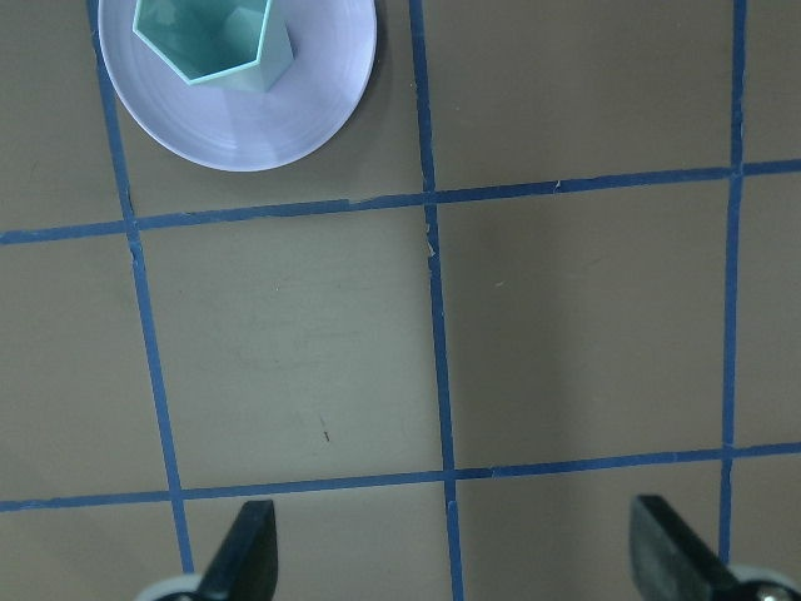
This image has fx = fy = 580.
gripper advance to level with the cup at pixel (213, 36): 29.8 cm
